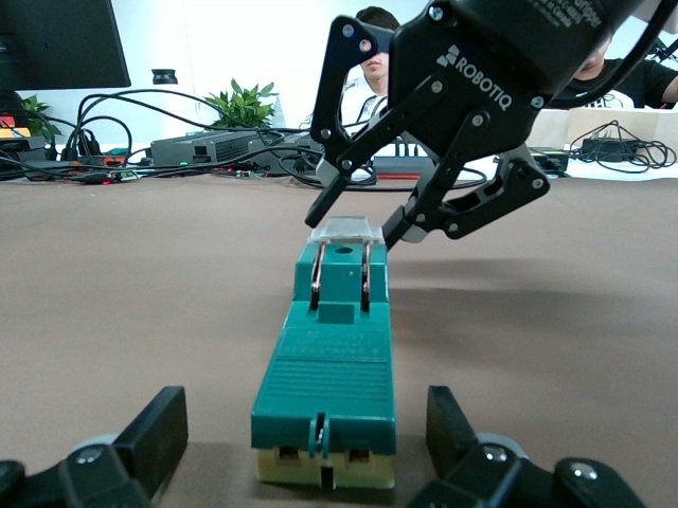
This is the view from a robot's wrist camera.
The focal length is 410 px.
1. Tell me how much more distant pixel column 378, row 252 is than the block near column 328, row 361. Tell me briefly.
Something like 5.0 centimeters.
2. please estimate depth for pixel column 350, row 259
Tell me briefly.
Depth: 18.6 centimeters.
3. Pixel column 45, row 437 and pixel column 42, row 165: which is further from the camera? Answer in a sentence.
Pixel column 42, row 165 is further away.
4. Pixel column 147, row 175 is how far from the camera? Tell me briefly.
Looks like 67.4 centimeters.
5. pixel column 48, row 170 vs pixel column 324, row 95, which is further away
Answer in a sentence.
Pixel column 48, row 170 is farther.
